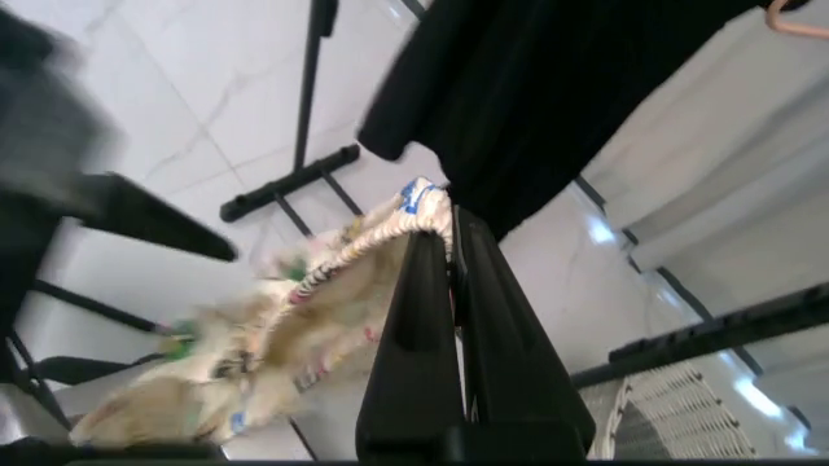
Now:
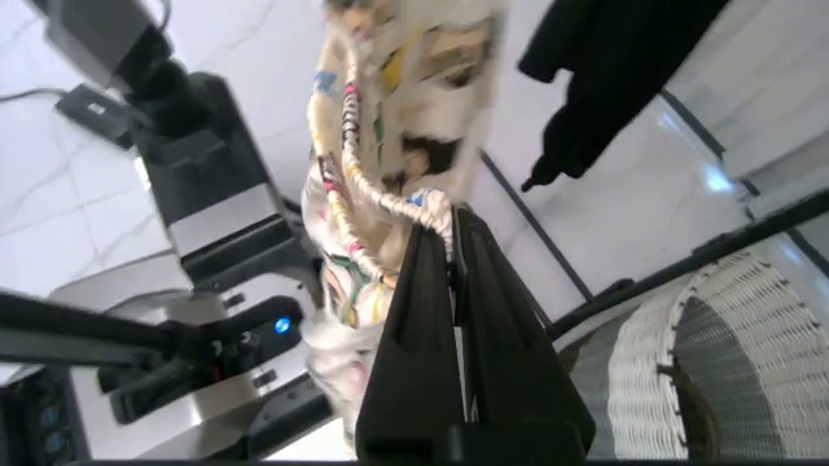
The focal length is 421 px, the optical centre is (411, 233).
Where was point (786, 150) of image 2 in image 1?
[659, 204]
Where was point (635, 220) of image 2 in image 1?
[533, 282]
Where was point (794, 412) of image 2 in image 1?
out of view
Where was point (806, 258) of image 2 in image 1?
[683, 301]
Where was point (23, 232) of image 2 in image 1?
out of view
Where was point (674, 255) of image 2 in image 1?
[573, 315]
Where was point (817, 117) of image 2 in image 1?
[681, 173]
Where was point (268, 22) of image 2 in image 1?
[90, 69]
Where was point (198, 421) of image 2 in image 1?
out of view
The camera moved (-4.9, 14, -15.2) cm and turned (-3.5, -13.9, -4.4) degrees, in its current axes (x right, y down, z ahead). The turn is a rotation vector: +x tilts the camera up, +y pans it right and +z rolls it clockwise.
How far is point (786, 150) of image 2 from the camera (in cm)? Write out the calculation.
Match in image 1: (659, 204)
Lens distortion: small
Without the rotation = (659, 204) rotated by (3.5, 13.9, 4.4) degrees = (828, 197)
Shift in y = 197 - 150 = 47 px
Pixels from centre = 197 - 233 = -36 px
Depth = (focal length × move down - pixels from centre × move ahead) / shift = (421 × 14 - (-36) × (-15.2)) / 47 = (5894 - 547.2) / 47 = 5346.8 / 47 = 113.8 cm
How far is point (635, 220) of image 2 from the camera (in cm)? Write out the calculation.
Match in image 1: (533, 282)
Lens distortion: small
Without the rotation = (533, 282) rotated by (3.5, 13.9, 4.4) degrees = (650, 274)
Shift in y = 274 - 220 = 54 px
Pixels from centre = 274 - 233 = 41 px
Depth = (focal length × move down - pixels from centre × move ahead) / shift = (421 × 14 - 41 × (-15.2)) / 54 = (5894 - (-623.2)) / 54 = 6517.2 / 54 = 120.7 cm
